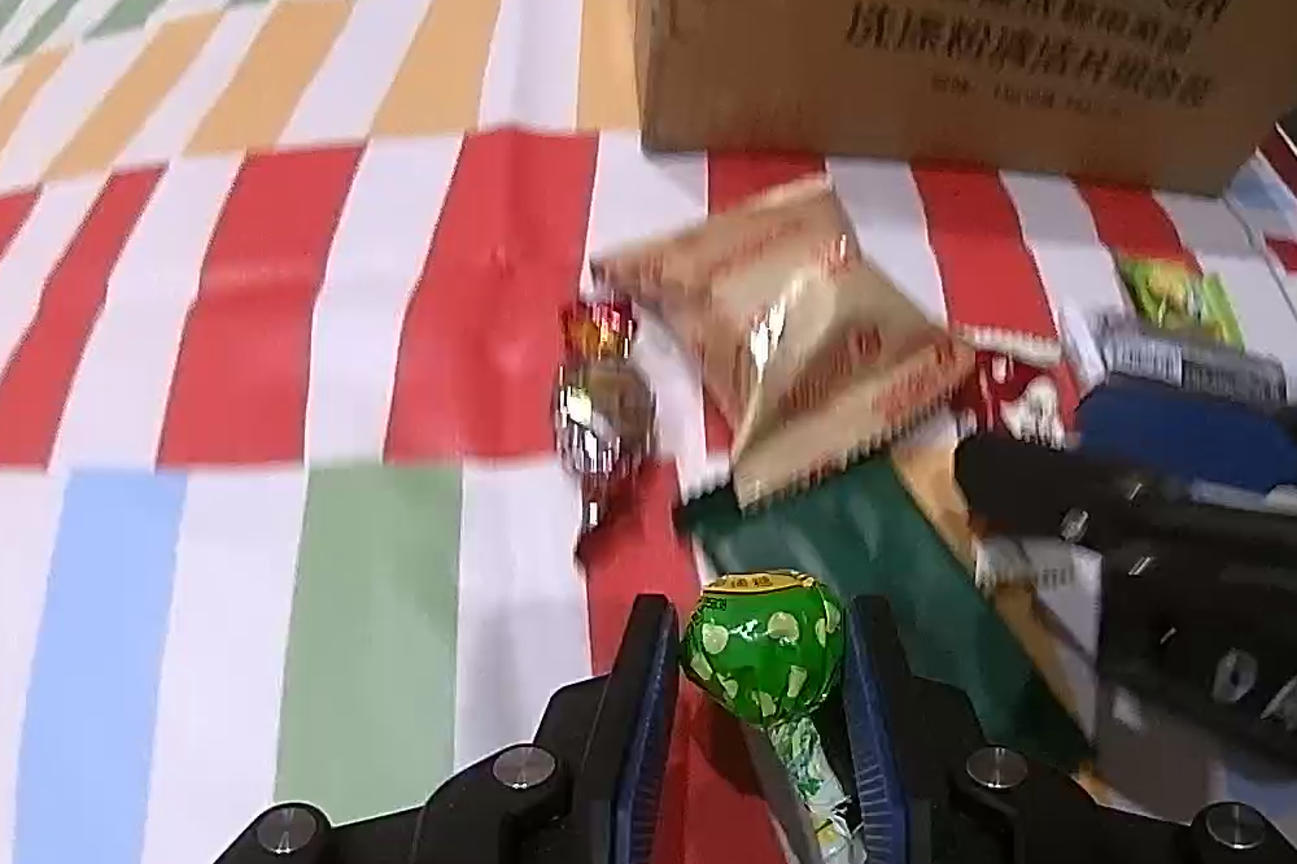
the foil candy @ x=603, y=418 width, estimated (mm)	21
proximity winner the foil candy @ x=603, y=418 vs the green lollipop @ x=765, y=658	green lollipop
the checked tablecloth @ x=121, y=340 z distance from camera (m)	0.164
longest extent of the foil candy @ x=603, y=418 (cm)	5.0
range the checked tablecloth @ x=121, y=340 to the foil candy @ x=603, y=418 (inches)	5.6
